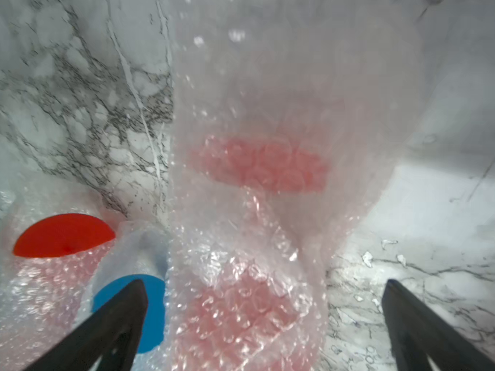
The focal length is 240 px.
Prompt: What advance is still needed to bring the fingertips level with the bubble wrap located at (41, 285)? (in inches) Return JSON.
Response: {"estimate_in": 2.5}

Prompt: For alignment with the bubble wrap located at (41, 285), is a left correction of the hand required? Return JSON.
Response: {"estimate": true}

